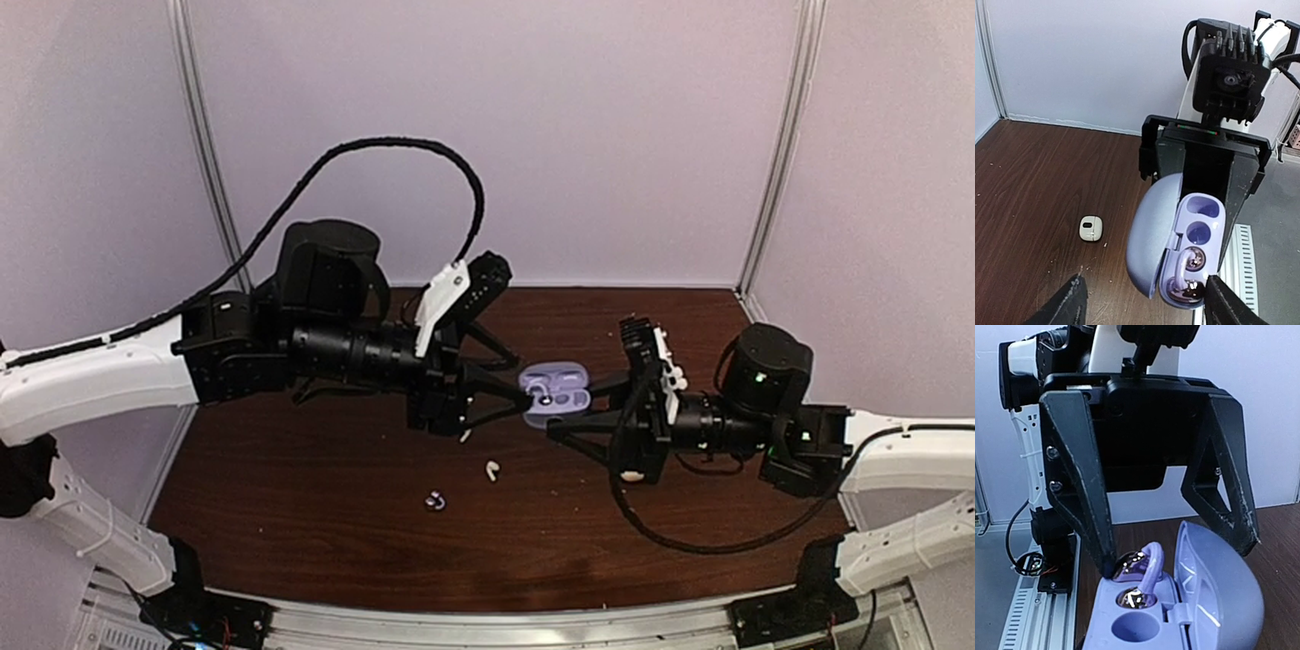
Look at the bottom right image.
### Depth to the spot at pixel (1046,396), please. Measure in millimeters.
113 millimeters

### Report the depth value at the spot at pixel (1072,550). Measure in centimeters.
63 centimeters

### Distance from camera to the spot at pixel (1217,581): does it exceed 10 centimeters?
No

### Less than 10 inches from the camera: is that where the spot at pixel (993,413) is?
No

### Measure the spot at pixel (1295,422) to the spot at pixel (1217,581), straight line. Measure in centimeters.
88 centimeters

